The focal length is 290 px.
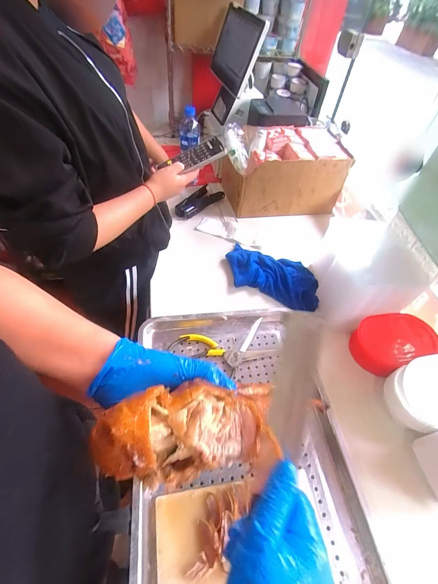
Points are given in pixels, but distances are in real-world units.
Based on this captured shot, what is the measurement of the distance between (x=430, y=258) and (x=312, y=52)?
0.939 m

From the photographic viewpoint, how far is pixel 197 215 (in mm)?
900

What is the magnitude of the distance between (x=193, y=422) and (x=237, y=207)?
77.0 cm

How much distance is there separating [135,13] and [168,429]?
1.541m

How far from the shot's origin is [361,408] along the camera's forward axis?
567 millimetres

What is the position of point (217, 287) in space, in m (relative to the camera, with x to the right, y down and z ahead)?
(-0.004, -0.011, 0.737)

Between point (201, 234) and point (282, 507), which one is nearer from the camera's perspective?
point (282, 507)

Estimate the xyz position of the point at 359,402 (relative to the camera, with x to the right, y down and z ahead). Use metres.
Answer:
(0.281, 0.220, 0.573)

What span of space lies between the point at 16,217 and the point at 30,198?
0.038 meters

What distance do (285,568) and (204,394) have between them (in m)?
0.130

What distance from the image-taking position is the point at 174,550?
375 millimetres

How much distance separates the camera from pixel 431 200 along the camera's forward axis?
2.003 ft

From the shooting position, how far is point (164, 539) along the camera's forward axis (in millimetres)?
382

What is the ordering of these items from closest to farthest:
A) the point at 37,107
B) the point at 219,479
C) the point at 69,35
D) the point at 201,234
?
the point at 37,107 < the point at 219,479 < the point at 69,35 < the point at 201,234

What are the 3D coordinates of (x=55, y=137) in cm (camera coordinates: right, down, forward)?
(-22.8, -21.6, 40.0)

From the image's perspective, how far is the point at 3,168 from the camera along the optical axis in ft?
1.245

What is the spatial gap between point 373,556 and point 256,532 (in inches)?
12.23

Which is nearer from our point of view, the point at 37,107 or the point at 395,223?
the point at 37,107

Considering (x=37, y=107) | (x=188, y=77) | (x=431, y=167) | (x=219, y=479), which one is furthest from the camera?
(x=188, y=77)

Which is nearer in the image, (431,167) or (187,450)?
(187,450)

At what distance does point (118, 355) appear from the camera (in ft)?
0.941

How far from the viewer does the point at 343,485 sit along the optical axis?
1.464 feet

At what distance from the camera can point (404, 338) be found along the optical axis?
0.610 metres
